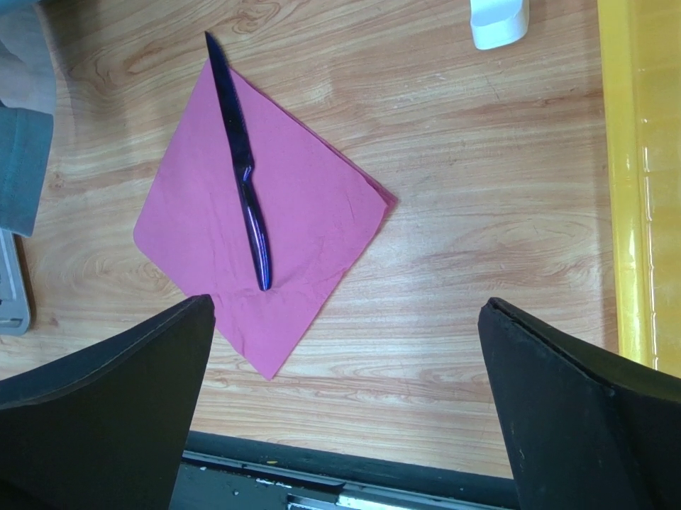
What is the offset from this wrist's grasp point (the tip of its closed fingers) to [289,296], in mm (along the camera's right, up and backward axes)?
(-43, -18, -230)

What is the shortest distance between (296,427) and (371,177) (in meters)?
0.231

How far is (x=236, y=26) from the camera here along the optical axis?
14.12 inches

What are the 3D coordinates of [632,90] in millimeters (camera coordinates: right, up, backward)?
(130, 73, -200)

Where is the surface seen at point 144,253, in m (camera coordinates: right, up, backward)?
(-0.193, 0.002, -0.452)

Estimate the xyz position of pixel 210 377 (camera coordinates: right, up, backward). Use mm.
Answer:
(-126, -118, -443)

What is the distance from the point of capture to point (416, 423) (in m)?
0.351

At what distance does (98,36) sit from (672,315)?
0.513m

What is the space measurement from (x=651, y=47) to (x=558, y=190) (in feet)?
0.288

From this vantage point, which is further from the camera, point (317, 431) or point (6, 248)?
point (6, 248)

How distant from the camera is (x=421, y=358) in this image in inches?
13.32

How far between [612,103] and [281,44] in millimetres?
236

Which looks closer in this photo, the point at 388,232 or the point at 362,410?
the point at 388,232

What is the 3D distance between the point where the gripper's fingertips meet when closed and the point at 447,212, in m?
0.182

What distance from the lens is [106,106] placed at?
1.446 feet

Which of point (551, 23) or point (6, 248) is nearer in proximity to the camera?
point (551, 23)

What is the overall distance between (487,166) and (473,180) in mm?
13

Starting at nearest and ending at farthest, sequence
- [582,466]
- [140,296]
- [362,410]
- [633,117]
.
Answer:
1. [582,466]
2. [633,117]
3. [362,410]
4. [140,296]

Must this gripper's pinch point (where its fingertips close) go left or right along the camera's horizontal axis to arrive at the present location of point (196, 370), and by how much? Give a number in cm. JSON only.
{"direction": "left", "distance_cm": 4.4}

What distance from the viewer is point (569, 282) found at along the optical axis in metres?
0.283

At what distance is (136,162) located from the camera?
1.428ft

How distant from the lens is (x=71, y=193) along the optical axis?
19.23 inches

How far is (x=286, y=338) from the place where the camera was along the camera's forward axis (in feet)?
1.278

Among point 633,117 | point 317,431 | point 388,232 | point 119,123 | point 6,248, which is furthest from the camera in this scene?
point 6,248

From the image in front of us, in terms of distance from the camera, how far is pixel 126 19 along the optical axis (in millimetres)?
409

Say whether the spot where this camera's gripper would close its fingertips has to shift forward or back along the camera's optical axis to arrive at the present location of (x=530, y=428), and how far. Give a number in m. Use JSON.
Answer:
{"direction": "back", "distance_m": 0.043}

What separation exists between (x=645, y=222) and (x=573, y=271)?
0.157ft
